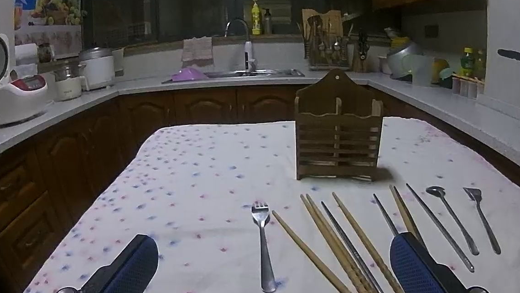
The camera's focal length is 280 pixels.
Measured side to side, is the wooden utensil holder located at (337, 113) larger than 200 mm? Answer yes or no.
No
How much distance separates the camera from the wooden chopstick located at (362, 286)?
253 mm
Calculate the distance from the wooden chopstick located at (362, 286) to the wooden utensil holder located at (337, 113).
275 mm
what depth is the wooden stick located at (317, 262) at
295 mm
